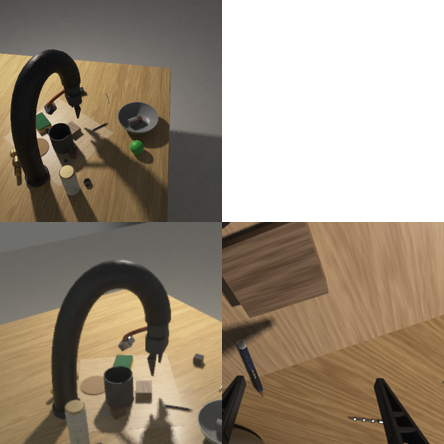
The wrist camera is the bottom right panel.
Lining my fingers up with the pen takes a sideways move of 6.3 cm to the left.
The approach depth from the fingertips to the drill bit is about 7.4 cm.
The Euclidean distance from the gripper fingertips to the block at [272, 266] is 7.4 cm.
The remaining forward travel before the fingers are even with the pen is 7.1 cm.
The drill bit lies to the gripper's right.
